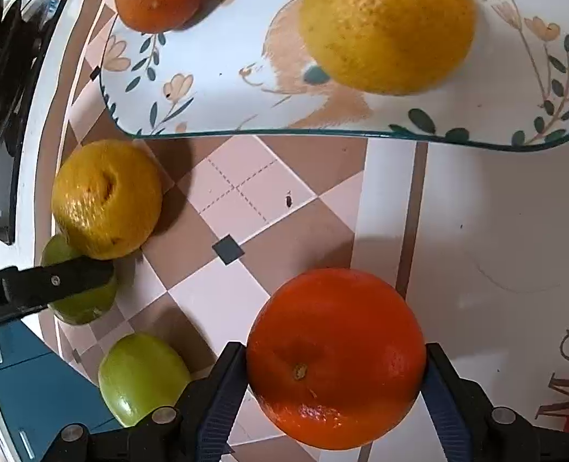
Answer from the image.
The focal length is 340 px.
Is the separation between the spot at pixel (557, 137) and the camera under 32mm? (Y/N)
N

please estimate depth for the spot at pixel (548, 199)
Approx. 100mm

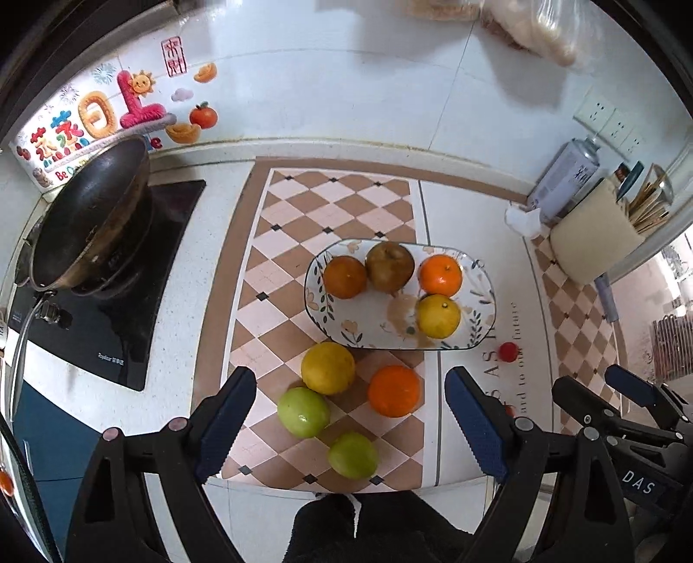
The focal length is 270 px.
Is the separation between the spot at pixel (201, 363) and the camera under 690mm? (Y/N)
Y

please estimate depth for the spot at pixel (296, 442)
Approx. 290mm

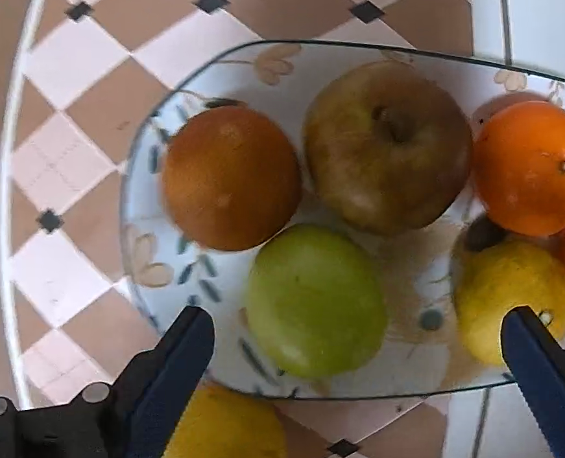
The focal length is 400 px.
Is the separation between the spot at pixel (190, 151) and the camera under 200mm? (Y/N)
Y

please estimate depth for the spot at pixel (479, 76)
Approx. 160mm

